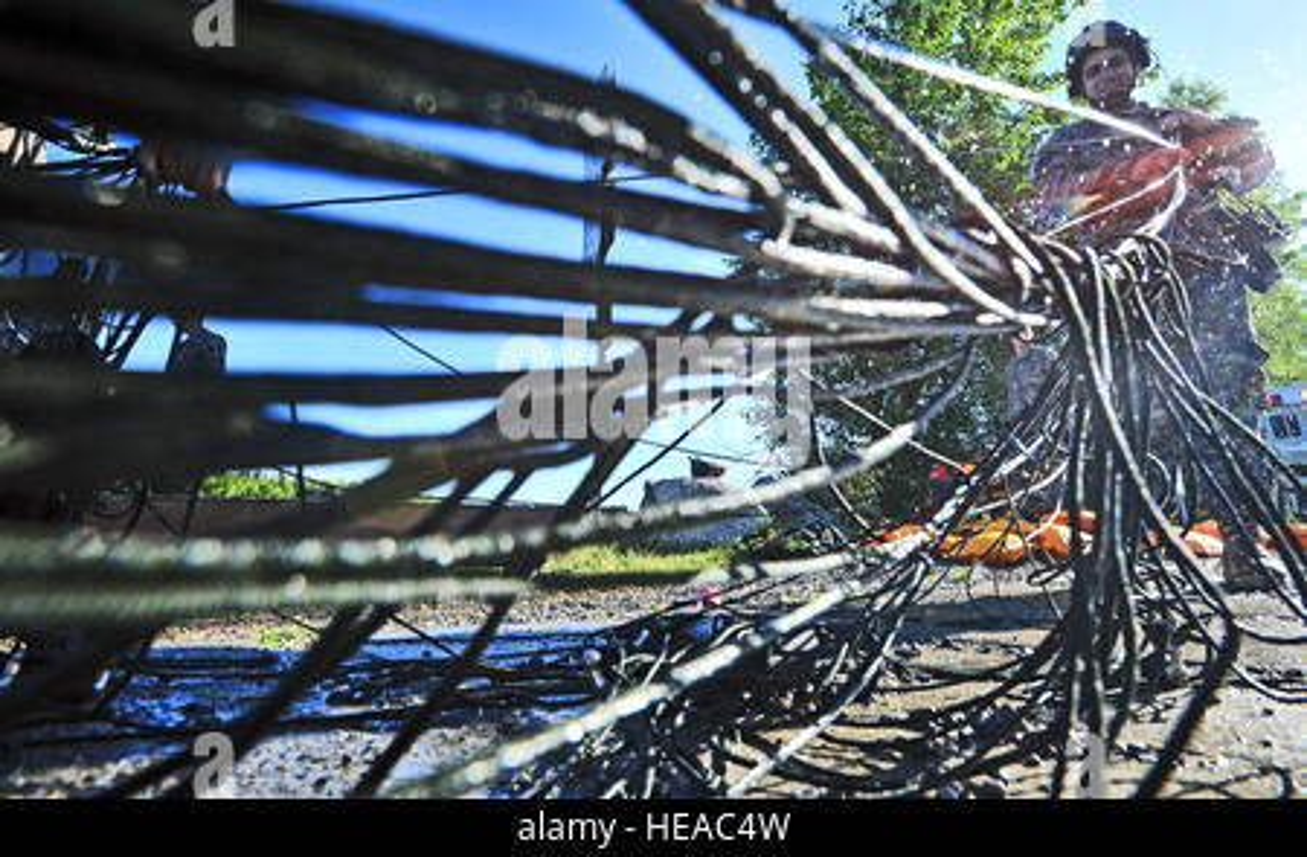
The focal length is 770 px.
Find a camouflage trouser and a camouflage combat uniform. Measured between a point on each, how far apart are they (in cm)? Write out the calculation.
Camouflage trouser: pixel (1221, 384), depth ≈ 235.5 cm
Camouflage combat uniform: pixel (1195, 265), depth ≈ 225.6 cm
Offset across the image ≈ 37.6 cm
Depth offset = 235.5 - 225.6 = 9.9 cm
Distance = sqrt(offset across the image^2 + depth offset^2) = sqrt(37.6^2 + 9.9^2) = 38.9 cm
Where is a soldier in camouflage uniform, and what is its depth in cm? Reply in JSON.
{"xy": [1180, 225], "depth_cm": 215.5}
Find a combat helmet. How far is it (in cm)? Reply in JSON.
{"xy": [1105, 39], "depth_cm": 248.1}
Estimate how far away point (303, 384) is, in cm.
66.6
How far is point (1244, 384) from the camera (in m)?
2.323
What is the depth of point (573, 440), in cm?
77.3
